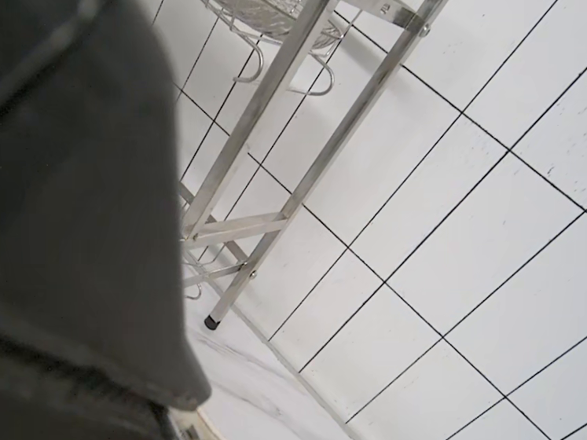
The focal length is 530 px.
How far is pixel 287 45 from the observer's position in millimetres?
334

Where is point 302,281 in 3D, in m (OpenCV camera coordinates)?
(0.006, 0.070, 0.636)

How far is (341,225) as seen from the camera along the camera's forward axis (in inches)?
24.02

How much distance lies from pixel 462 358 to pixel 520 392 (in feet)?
0.188

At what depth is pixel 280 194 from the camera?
63.5 centimetres

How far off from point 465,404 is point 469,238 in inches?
6.26

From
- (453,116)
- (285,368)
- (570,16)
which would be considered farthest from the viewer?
(285,368)

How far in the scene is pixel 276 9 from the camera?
1.102ft

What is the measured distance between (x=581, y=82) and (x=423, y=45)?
130 millimetres

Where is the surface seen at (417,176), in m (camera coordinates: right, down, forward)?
(0.115, -0.035, 0.574)

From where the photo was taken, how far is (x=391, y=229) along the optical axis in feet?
1.932

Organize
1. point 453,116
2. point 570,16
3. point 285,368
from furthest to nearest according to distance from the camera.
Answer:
point 285,368 → point 453,116 → point 570,16

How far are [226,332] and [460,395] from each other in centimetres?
25.0

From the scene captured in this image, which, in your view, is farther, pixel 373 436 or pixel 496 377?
pixel 373 436

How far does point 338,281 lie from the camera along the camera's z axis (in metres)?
0.619

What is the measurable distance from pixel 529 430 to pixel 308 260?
10.60 inches

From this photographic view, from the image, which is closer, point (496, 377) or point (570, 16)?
point (570, 16)

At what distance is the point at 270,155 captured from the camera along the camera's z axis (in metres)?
0.633

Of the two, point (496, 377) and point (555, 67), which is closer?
point (555, 67)

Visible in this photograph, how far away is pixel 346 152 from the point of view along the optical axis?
0.600 meters

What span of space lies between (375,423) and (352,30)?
0.395 metres

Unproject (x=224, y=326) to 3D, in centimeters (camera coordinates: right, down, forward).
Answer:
(-8.1, 11.4, 59.4)

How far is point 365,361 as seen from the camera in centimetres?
61.6
